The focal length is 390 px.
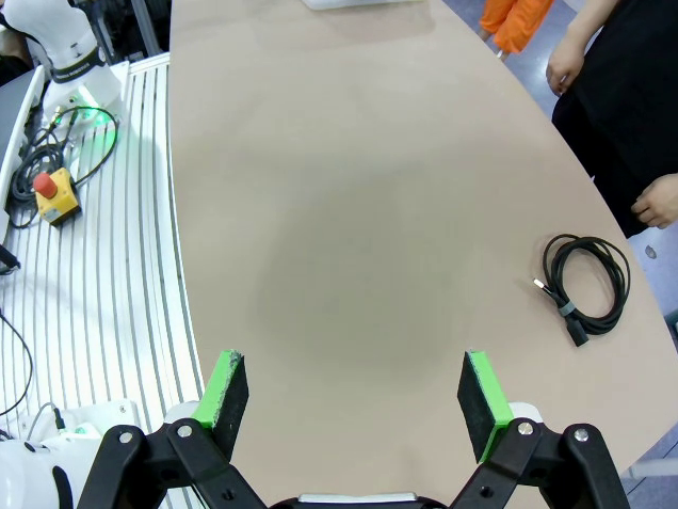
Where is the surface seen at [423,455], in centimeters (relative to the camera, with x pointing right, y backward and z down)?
(8.4, -33.9, 19.8)

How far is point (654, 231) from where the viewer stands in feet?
5.161

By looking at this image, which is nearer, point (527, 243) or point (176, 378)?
point (527, 243)

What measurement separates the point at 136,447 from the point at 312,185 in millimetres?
416

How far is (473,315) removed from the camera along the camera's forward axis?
406mm

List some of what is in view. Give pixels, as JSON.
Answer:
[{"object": "loose cable", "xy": [569, 311]}]

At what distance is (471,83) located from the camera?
1.914 ft

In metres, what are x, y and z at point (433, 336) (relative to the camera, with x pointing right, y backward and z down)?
(0.100, -0.394, 0.087)

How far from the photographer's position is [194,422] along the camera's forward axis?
0.091 metres

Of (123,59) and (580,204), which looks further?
(123,59)

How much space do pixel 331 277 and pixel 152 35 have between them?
1975mm

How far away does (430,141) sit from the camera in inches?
20.26

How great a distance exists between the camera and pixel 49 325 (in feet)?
1.699

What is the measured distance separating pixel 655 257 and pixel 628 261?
1600mm

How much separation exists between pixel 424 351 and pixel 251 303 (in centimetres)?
19.1

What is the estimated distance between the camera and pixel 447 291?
16.41 inches

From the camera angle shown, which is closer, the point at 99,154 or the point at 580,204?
the point at 580,204

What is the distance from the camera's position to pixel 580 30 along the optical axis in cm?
61.6
